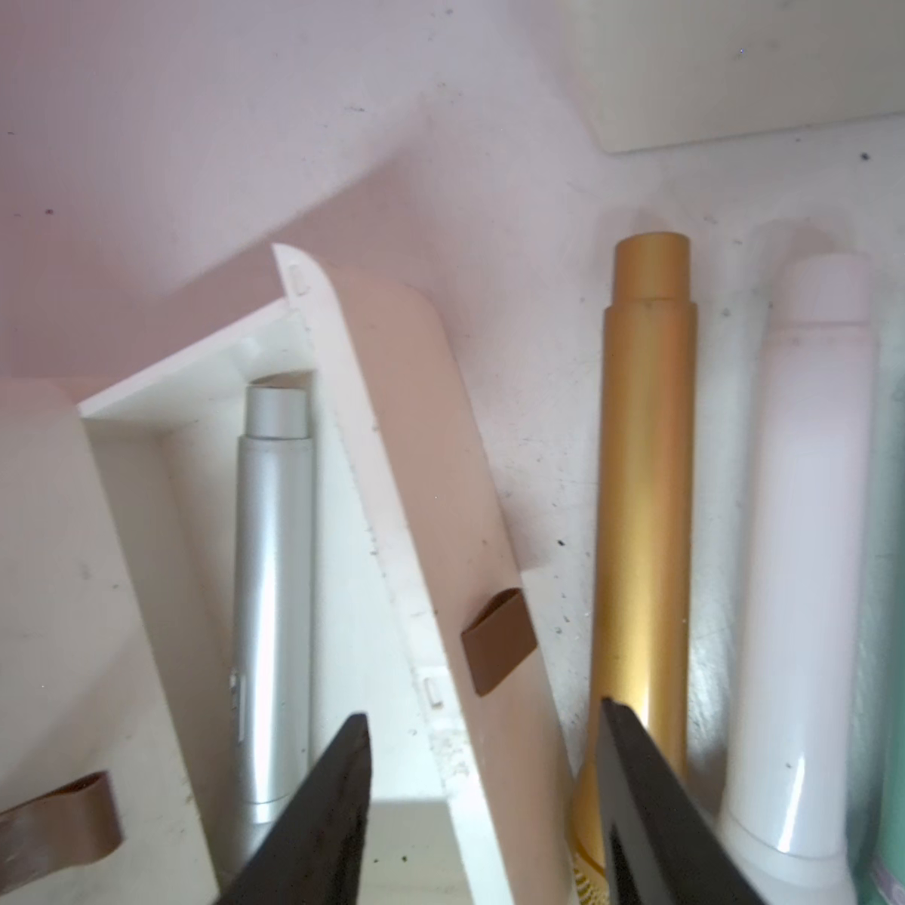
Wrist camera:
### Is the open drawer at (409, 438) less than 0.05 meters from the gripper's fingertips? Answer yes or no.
No

